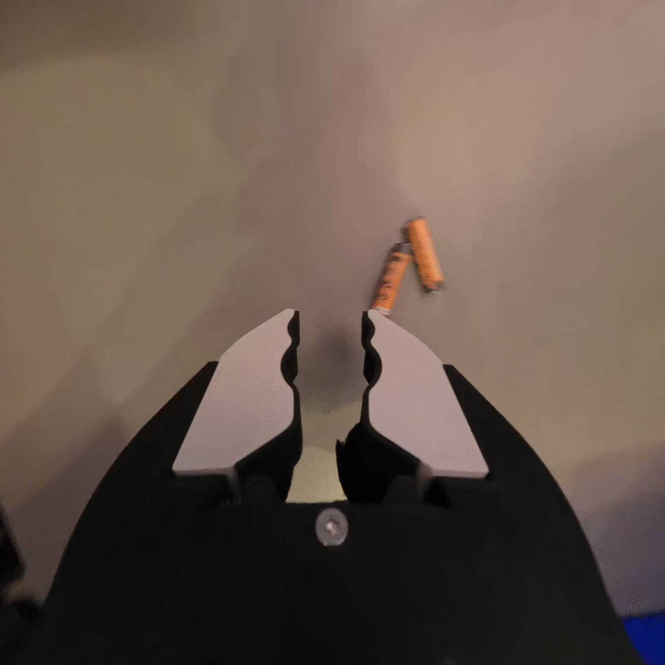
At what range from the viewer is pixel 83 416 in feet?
0.595

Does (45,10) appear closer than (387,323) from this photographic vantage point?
No

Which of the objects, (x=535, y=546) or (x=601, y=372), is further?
(x=601, y=372)

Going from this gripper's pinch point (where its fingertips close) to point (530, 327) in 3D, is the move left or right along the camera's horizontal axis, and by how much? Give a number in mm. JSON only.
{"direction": "right", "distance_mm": 121}

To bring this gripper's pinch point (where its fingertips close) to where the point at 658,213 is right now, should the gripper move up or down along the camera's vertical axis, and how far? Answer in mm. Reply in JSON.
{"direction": "up", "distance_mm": 60}

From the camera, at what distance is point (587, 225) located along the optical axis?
0.162 meters

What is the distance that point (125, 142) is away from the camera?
0.528 ft

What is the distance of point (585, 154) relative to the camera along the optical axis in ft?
0.516

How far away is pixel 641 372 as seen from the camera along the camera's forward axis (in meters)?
0.172

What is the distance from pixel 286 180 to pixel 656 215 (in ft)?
0.704

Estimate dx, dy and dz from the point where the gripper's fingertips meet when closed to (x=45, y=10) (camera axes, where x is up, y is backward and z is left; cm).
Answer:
(16.7, -0.9, 15.7)

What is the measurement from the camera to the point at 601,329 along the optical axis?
17.0 centimetres

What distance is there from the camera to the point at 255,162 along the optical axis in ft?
0.529

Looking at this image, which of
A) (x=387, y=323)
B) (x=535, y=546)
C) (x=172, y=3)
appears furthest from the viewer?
(x=172, y=3)

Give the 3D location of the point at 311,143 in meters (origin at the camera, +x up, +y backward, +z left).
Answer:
(0.108, -0.159, 0.012)

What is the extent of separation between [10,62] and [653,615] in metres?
0.529

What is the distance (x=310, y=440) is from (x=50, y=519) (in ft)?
0.613

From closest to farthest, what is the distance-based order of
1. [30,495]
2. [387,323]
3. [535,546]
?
[535,546] → [387,323] → [30,495]

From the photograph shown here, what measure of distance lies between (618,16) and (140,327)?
0.319m

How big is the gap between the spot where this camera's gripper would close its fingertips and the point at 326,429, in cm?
8.0

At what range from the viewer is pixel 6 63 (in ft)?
0.513

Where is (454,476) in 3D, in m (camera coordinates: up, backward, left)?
(-0.032, -0.062, -0.027)

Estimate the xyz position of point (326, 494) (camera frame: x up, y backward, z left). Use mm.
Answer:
(-108, -186, 4)

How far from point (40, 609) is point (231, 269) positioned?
0.972 ft

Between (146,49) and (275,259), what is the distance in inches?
5.21

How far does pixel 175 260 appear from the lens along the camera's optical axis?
0.554 ft
